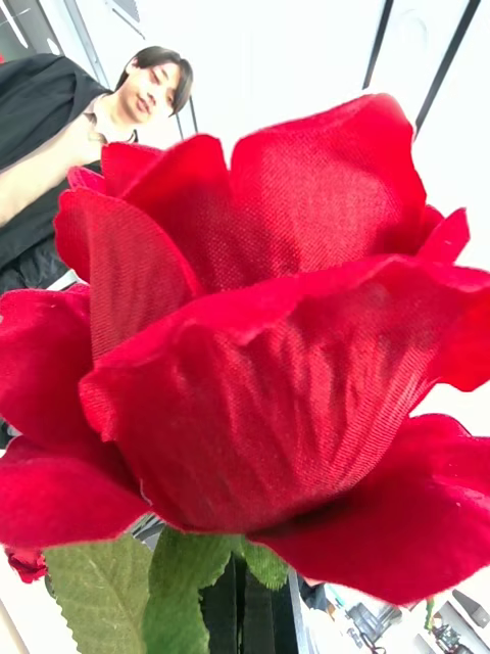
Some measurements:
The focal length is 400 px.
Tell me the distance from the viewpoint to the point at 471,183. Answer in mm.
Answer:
1707
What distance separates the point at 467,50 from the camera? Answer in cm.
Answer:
143.1
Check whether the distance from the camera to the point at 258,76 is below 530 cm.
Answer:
Yes.
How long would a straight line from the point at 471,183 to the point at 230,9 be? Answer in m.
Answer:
1.517
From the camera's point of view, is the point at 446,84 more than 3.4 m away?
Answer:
No.
